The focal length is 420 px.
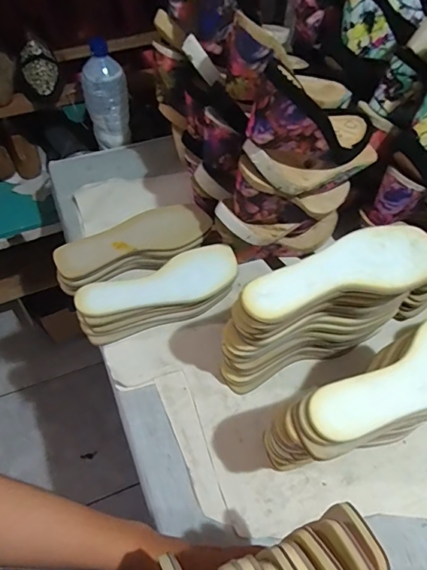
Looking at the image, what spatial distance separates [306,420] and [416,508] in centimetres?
26.7

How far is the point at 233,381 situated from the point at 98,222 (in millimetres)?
377

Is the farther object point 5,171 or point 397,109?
point 5,171

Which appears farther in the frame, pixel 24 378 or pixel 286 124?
pixel 24 378

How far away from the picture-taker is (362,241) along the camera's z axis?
0.481m

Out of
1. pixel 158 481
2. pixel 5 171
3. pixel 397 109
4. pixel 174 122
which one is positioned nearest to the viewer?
pixel 158 481

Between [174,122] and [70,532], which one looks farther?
[174,122]

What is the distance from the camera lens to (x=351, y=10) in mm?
613

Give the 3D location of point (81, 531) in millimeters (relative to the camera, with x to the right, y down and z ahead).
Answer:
(-118, 221, 378)

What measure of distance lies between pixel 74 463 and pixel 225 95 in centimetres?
109.9

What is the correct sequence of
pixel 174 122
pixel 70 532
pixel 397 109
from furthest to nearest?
pixel 174 122 > pixel 397 109 > pixel 70 532

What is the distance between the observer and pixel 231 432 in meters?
0.567

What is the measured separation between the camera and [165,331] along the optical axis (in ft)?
2.101

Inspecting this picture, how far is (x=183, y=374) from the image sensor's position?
0.601 meters

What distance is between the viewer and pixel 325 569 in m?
0.291

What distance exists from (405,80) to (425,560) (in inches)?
24.40

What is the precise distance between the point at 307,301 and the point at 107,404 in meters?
1.040

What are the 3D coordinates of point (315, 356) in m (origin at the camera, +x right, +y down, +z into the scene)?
(0.149, 0.104, 0.615)

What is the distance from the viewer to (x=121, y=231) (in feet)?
2.140

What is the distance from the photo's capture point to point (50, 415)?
1296mm

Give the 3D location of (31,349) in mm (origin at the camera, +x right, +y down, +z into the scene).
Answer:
(-593, 210, 1377)

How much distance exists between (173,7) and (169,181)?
0.288 meters

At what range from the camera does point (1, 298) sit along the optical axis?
1.261 meters
